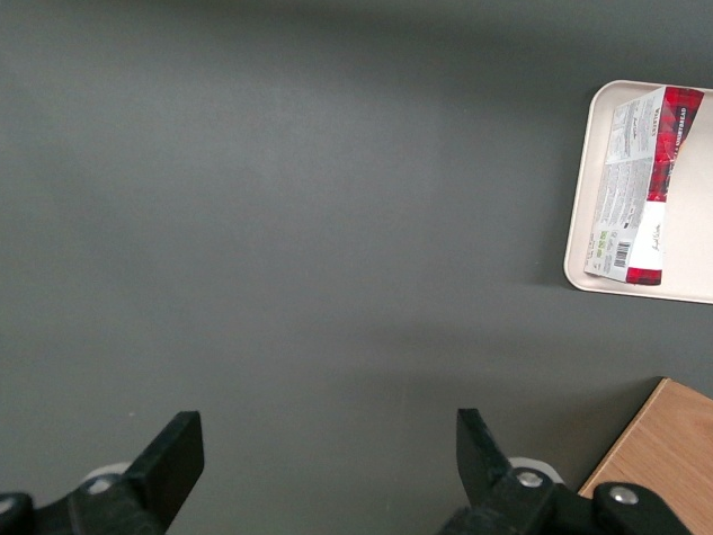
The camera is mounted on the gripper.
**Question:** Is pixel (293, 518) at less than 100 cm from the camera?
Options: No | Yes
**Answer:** Yes

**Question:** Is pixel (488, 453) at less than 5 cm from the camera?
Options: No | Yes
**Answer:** No

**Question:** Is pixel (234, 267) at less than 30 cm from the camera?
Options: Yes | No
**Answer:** No

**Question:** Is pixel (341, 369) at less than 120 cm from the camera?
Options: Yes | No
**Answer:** Yes

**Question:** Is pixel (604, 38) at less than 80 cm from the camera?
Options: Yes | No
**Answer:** Yes

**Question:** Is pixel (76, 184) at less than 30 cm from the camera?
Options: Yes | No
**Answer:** No

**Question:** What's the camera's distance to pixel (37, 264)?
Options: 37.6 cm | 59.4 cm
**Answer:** 59.4 cm

